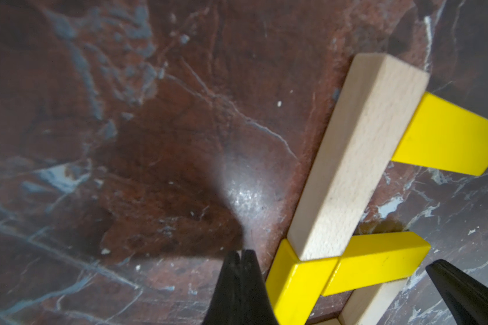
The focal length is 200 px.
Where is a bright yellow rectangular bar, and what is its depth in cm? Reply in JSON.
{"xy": [297, 279], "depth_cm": 10.1}
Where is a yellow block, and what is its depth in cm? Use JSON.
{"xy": [450, 139], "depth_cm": 9.6}
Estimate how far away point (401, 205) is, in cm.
13.5
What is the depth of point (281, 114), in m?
0.079
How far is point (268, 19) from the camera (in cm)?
6.4
